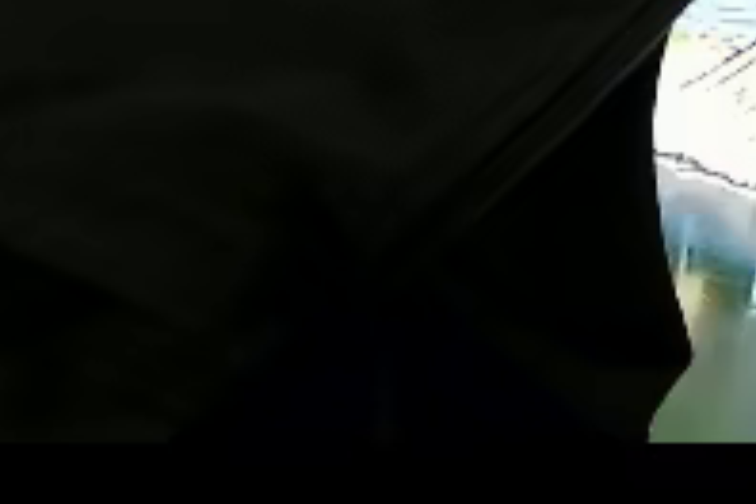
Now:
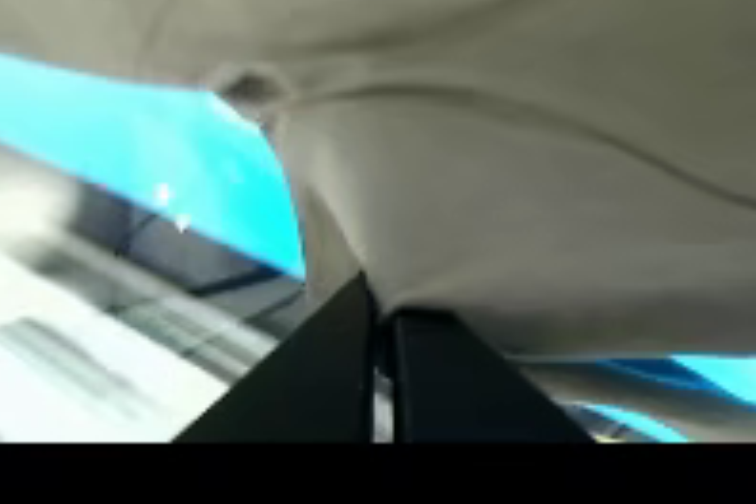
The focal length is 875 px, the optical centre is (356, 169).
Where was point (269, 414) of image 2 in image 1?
on the gripper
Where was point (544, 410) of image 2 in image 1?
on the gripper
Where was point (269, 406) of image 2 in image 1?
on the gripper
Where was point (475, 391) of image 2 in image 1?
on the gripper
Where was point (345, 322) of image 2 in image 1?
on the gripper
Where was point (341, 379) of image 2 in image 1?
on the gripper
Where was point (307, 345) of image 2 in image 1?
on the gripper
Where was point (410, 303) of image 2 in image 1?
on the gripper
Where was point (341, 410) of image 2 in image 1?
on the gripper
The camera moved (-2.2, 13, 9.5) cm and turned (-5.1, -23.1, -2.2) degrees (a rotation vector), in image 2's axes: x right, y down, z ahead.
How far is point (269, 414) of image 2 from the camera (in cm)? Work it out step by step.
In image 1: it moves with the camera, so can't triangulate
Estimated depth ≈ 10.6 cm
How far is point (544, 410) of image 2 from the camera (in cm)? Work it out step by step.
In image 1: it moves with the camera, so can't triangulate
Estimated depth ≈ 11.0 cm
